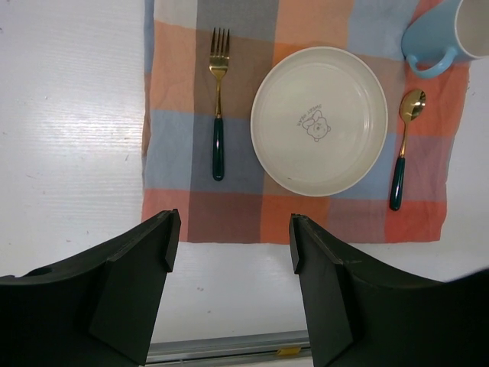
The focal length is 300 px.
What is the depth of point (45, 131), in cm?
35.9
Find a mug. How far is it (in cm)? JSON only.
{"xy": [451, 34], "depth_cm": 34.3}
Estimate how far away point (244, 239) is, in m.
0.43
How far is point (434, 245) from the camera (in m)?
0.51
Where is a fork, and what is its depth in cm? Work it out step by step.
Location: (219, 45)
Endpoints: (214, 179), (220, 28)
Apparent size = √((220 − 214)² + (179 − 28)²) = 151 px
Actual size ≈ 19.0 cm
Depth = focal length × actual size / apparent size = 300 × 19.0 / 151 = 37.7 cm
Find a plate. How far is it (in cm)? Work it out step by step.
Location: (319, 108)
Endpoints: (319, 47), (319, 196)
Apparent size = 196 − 47 = 149 px
Actual size ≈ 19.8 cm
Depth = focal length × actual size / apparent size = 300 × 19.8 / 149 = 39.9 cm
